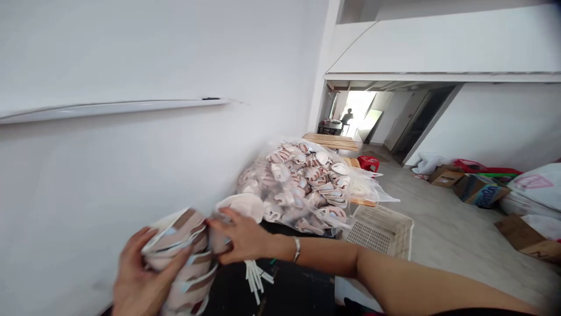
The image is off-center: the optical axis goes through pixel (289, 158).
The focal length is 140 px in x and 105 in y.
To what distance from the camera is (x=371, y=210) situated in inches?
59.06

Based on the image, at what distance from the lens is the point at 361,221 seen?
4.921ft

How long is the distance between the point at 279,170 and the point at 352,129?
803.4 centimetres

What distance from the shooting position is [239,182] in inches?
30.57

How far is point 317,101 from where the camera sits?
2.229m

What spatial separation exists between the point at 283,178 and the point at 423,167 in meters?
3.531

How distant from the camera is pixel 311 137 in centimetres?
220.9

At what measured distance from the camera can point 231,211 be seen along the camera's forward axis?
31.6 cm

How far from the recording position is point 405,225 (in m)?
1.350

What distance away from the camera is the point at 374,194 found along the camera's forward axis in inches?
32.85

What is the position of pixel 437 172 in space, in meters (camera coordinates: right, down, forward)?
(2.780, 0.355, 2.601)

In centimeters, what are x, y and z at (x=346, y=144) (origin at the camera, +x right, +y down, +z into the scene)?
(79.5, -25.7, 194.5)

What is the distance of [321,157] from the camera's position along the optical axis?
0.966m

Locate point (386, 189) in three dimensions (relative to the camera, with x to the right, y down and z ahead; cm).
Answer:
(181.7, 78.9, 260.9)

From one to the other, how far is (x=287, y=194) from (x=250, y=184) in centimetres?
20.6

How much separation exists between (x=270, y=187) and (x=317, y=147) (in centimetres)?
49.3

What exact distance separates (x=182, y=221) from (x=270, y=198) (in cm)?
44.4
